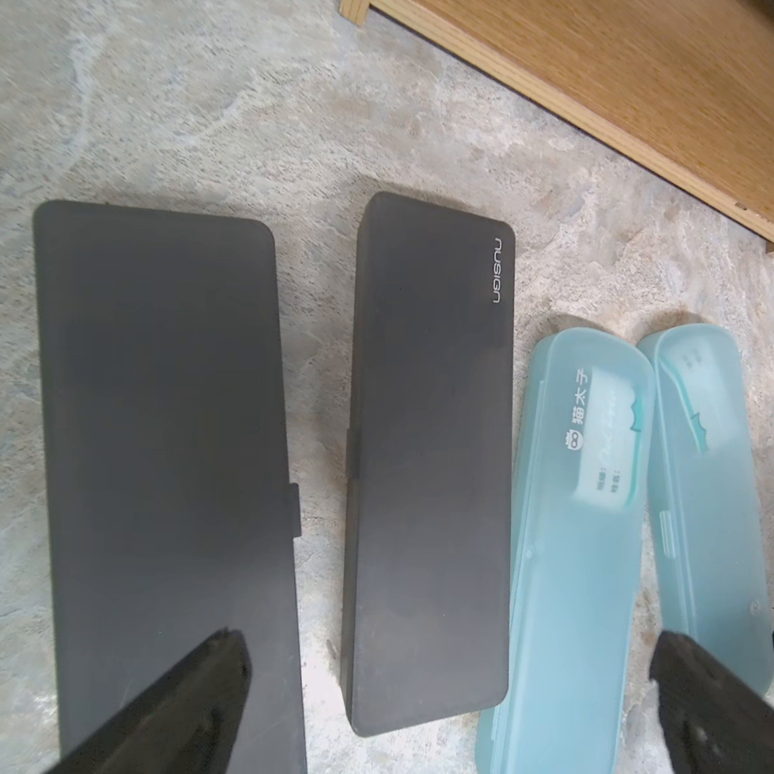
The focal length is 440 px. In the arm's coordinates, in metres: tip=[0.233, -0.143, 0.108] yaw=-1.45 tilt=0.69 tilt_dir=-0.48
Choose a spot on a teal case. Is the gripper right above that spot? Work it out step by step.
Teal case: at (550, 729)
Going straight down, the gripper lands at: (363, 557)
Offset right in the image: about 0.090 m
Offset up in the image: about -0.083 m
Image right, in the arm's axes = (cos(yaw), sin(yaw)) = (cos(-1.45), sin(-1.45)) = (0.121, -0.993)
Image up, in the arm's axes = (-sin(yaw), cos(yaw)) = (0.993, 0.121)
Move = offset right * image right + offset up * image up = 0.090 * (0.121, -0.993) + (-0.083) * (0.993, 0.121) = (-0.072, -0.099) m
Goal = tip + move = (0.233, -0.143) + (-0.072, -0.099) = (0.161, -0.242) m
Distance to move = sqrt((-0.072)^2 + (-0.099)^2) = 0.122 m
Lined up (within 0.02 m)? 0.122 >= 0.02, so no
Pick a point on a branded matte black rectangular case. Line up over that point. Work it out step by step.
Branded matte black rectangular case: at (432, 356)
Going straight down, the gripper lands at: (363, 557)
Offset right in the image: about 0.026 m
Offset up in the image: about 0.073 m
Image right, in the arm's axes = (cos(yaw), sin(yaw)) = (cos(-1.45), sin(-1.45)) = (0.121, -0.993)
Image up, in the arm's axes = (-sin(yaw), cos(yaw)) = (0.993, 0.121)
Move = offset right * image right + offset up * image up = 0.026 * (0.121, -0.993) + 0.073 * (0.993, 0.121) = (0.076, -0.017) m
Goal = tip + move = (0.233, -0.143) + (0.076, -0.017) = (0.309, -0.160) m
Distance to move = sqrt(0.076^2 + (-0.017)^2) = 0.078 m
Lined up before the move (within 0.02 m)? 0.078 >= 0.02, so no
